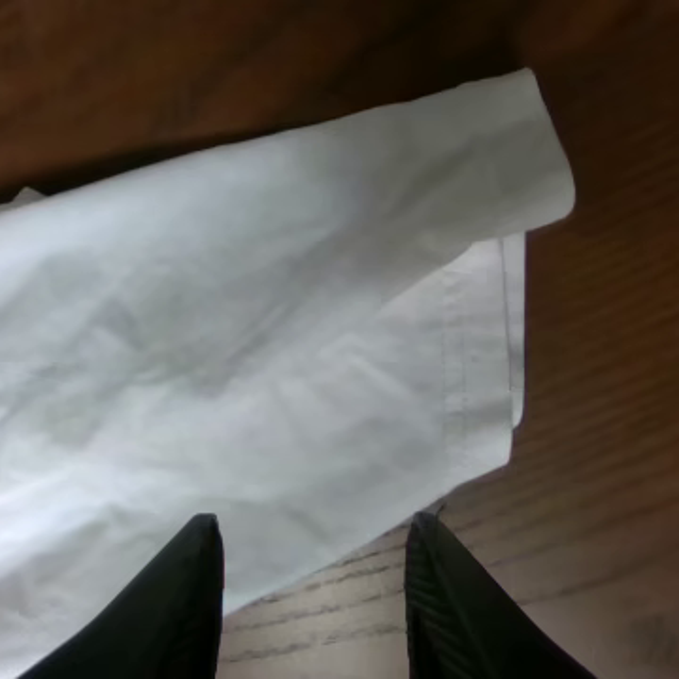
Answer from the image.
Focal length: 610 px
So is the white cloth at <204, 336> left of the fingers, or right of them?
Answer: left
